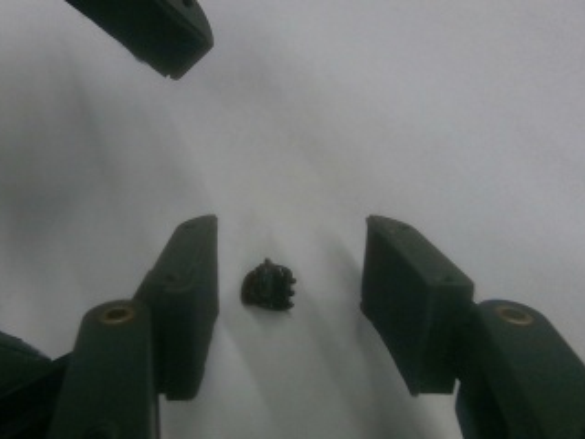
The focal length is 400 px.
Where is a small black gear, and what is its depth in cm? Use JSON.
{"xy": [269, 284], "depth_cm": 11.9}
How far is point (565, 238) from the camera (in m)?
0.121
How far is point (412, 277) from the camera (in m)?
0.073
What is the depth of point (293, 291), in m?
0.119
